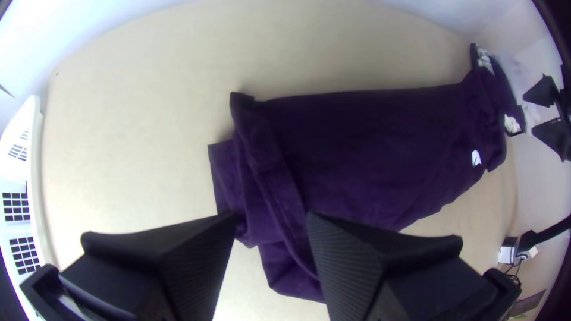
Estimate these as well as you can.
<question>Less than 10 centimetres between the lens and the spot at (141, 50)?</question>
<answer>no</answer>
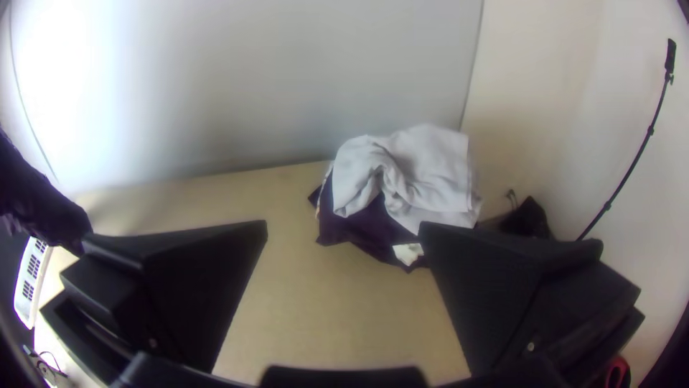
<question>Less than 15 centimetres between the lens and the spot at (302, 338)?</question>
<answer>no</answer>
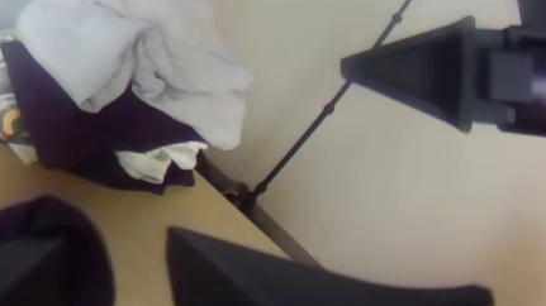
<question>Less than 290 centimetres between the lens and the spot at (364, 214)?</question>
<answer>yes</answer>
